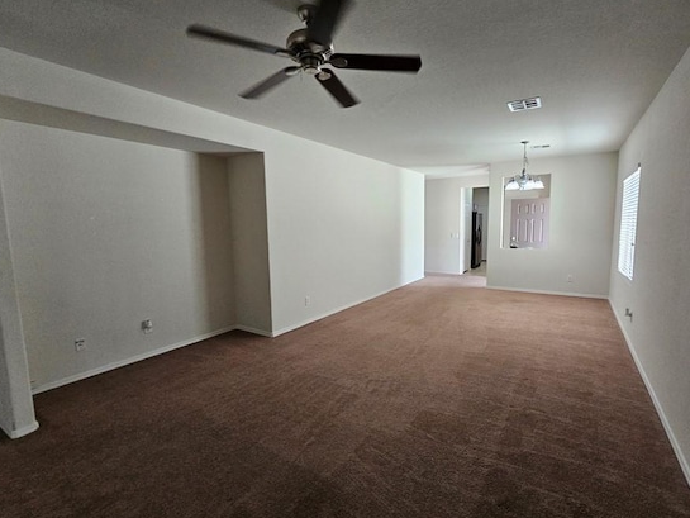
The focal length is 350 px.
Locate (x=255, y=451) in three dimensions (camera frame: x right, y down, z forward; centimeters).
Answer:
(-57, 123, 226)

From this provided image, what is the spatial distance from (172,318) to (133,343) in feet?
1.52

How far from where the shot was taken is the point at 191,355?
3947 millimetres

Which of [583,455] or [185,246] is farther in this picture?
[185,246]

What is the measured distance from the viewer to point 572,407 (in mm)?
2549

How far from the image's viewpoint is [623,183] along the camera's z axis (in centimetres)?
482

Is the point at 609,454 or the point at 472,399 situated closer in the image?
the point at 609,454

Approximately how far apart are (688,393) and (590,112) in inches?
111

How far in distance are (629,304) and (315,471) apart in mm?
3972

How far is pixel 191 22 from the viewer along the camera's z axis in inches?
79.5

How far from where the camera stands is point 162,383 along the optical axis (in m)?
3.27

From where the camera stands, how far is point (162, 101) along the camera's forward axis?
320 centimetres

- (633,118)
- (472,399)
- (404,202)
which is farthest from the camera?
(404,202)

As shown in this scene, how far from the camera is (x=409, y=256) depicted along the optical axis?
7757 millimetres

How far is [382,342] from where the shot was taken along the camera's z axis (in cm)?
410

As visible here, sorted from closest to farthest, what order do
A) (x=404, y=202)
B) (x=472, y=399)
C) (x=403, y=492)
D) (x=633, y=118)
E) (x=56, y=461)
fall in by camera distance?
1. (x=403, y=492)
2. (x=56, y=461)
3. (x=472, y=399)
4. (x=633, y=118)
5. (x=404, y=202)

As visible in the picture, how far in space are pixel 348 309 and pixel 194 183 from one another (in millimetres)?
2907

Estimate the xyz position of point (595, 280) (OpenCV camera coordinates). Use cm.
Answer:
(452, 39, 595)

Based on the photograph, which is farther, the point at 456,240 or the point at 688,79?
the point at 456,240

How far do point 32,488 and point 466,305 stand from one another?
5.25 m

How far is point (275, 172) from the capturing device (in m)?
4.32

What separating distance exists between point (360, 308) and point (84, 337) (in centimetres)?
356

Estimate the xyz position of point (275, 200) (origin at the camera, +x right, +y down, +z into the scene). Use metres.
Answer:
(-0.84, -0.72, 4.33)
